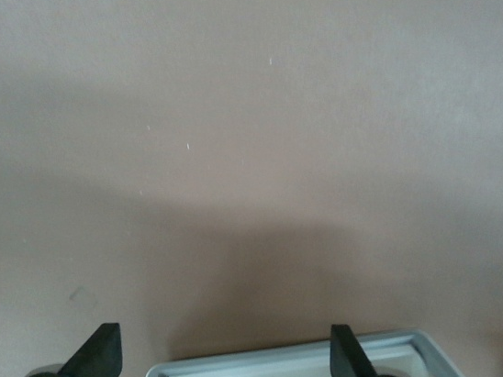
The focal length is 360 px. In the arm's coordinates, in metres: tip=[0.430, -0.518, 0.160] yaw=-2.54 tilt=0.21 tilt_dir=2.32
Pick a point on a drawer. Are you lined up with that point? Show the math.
Drawer: pixel (290, 367)
Spot straight below the gripper: (230, 222)
Error right in the picture ≈ 0.056 m
Error up in the picture ≈ -0.151 m
Picture right, in the arm's axes = (cos(yaw), sin(yaw)) = (cos(-2.54), sin(-2.54)) = (-0.824, -0.566)
Picture up, in the arm's axes = (-sin(yaw), cos(yaw)) = (0.566, -0.824)
Move = error right * picture right + error up * picture up = 0.056 * (-0.824, -0.566) + (-0.151) * (0.566, -0.824) = (-0.132, 0.093) m
Target = tip + move = (0.430, -0.518) + (-0.132, 0.093) = (0.298, -0.425) m
Length of the move = sqrt((-0.132)^2 + 0.093^2) = 0.161 m
Lined up (within 0.02 m)? 0.161 >= 0.02, so no
